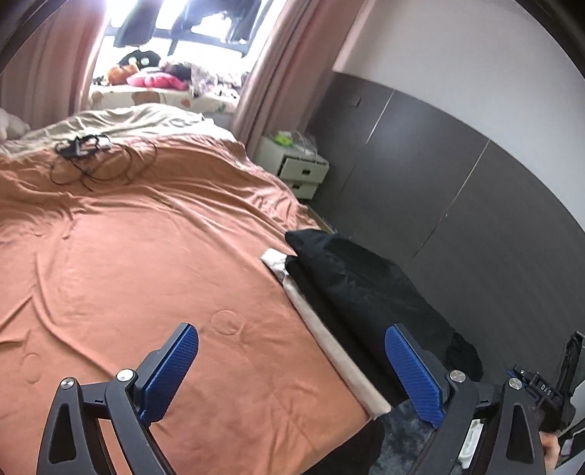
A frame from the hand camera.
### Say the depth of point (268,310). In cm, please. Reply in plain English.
Approximately 45.0 cm.

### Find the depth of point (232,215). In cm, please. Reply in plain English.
67.6 cm, roughly.

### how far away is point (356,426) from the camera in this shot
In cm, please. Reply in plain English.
It's roughly 31.1 cm from the lens.

